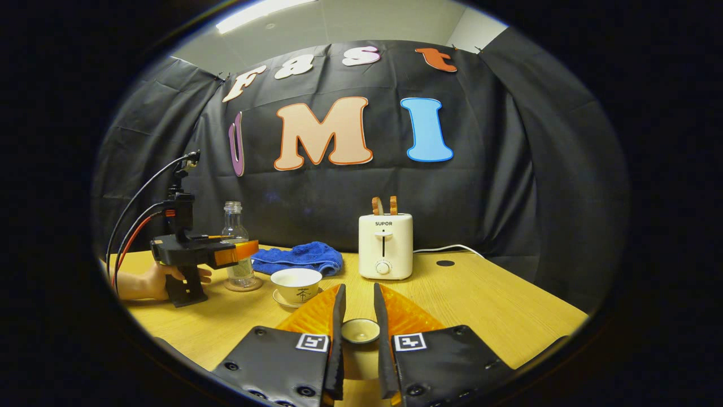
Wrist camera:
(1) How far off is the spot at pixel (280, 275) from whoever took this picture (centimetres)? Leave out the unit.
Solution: 28.7
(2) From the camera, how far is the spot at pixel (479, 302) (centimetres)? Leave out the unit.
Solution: 22.8
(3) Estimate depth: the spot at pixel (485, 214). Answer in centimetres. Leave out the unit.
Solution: 54.2
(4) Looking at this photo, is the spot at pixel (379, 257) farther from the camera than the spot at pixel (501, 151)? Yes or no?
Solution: no
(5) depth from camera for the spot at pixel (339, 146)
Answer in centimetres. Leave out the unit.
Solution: 60.8
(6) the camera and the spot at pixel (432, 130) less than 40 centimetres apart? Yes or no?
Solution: no
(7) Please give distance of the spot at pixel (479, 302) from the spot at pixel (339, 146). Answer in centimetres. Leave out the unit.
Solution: 65.2
